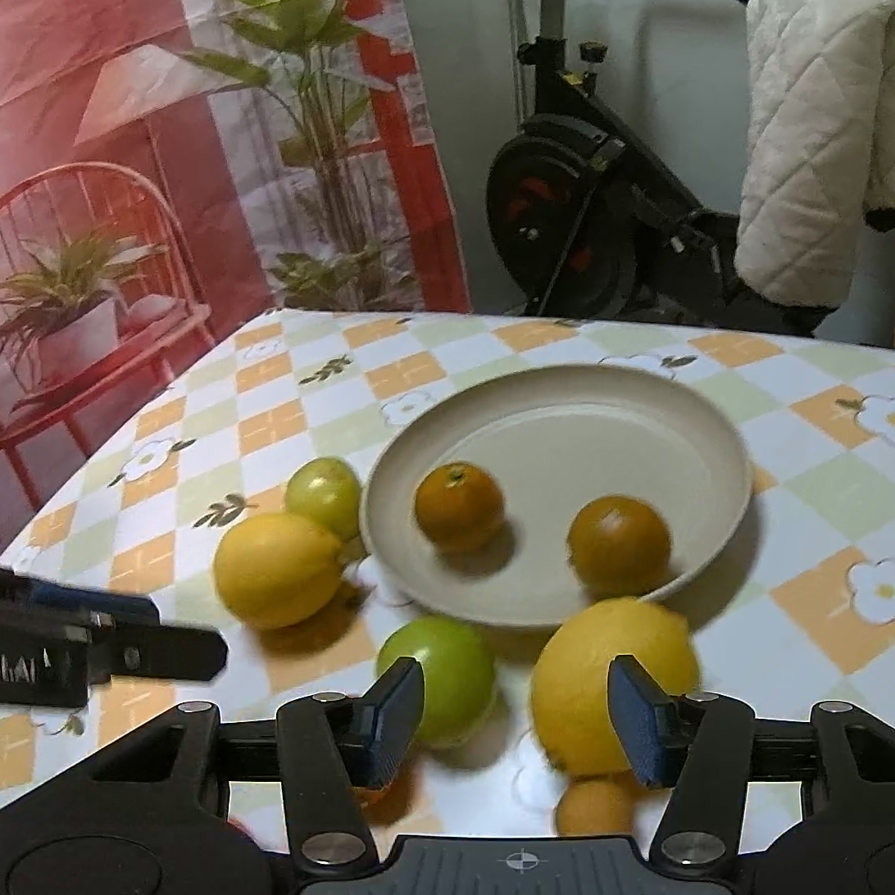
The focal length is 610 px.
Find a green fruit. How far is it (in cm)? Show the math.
Pixel: (445, 683)
Endpoints: (410, 622), (472, 731)
Apparent size = sqrt((472 - 410)**2 + (731 - 622)**2) = 125 px
Actual size ~ 4.8 cm
Distance from the camera = focal length * actual size / apparent size = 610 * 4.8 / 125 = 23.4 cm
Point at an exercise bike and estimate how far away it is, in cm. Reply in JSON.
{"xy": [584, 224], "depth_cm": 117.0}
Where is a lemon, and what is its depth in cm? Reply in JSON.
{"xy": [579, 680], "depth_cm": 19.1}
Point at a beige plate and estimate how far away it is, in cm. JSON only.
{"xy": [625, 413], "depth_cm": 35.8}
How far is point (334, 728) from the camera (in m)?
0.097
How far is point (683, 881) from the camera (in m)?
0.052
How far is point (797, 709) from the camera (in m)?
0.217
